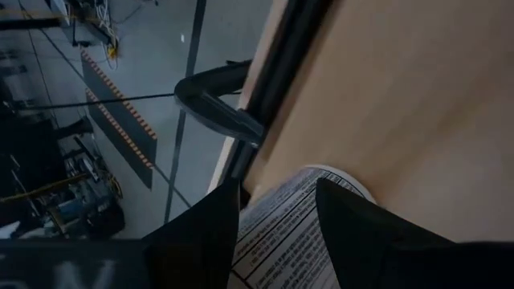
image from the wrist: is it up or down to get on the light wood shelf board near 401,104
Up
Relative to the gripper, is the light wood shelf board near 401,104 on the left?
No
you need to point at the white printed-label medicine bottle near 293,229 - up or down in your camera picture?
Down
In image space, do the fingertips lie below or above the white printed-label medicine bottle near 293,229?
Above
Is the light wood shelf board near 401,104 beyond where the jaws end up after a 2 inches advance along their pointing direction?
No
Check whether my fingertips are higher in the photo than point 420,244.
Yes
